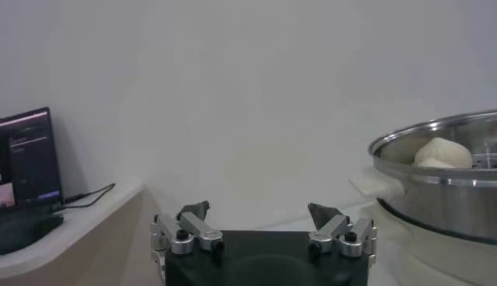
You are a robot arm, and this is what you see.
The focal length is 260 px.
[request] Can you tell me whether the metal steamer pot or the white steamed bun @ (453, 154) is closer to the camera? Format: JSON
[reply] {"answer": "metal steamer pot"}
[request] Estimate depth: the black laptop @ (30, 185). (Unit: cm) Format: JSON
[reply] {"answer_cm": 63.2}
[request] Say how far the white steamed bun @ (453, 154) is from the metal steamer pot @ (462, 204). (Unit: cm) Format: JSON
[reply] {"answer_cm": 19.2}
